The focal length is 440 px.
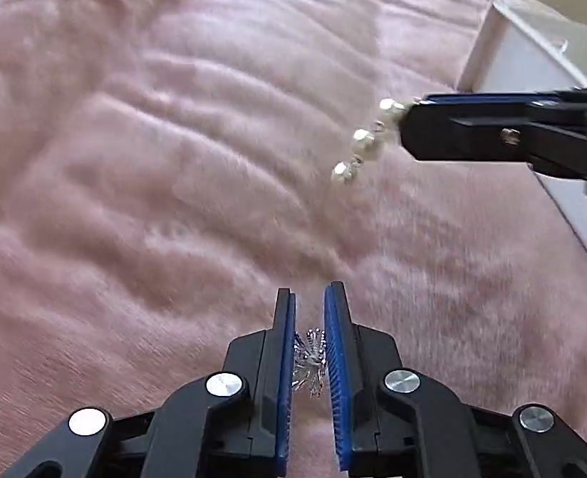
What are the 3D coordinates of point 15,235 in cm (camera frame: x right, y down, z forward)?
(-12.7, 0.2, 17.2)

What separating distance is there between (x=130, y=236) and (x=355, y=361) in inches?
5.25

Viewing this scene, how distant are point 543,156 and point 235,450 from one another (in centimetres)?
9.9

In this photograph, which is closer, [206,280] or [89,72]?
[206,280]

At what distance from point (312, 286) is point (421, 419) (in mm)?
138

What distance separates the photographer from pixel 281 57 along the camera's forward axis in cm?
30.2

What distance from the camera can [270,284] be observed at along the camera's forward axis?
0.201m

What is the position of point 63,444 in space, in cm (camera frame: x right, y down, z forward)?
(-4.0, 3.7, 6.3)

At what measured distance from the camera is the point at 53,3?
26.6 centimetres

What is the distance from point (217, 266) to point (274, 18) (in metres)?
0.244

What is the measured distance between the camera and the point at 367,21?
0.416 m

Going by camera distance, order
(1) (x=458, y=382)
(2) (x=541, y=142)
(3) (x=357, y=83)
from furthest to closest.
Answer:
(3) (x=357, y=83) → (1) (x=458, y=382) → (2) (x=541, y=142)

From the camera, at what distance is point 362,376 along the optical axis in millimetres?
88

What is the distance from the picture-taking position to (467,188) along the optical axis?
0.923 ft

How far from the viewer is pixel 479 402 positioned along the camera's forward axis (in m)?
0.193

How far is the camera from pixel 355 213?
0.241m

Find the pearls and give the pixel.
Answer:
[364, 146]

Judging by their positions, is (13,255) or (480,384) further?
(480,384)
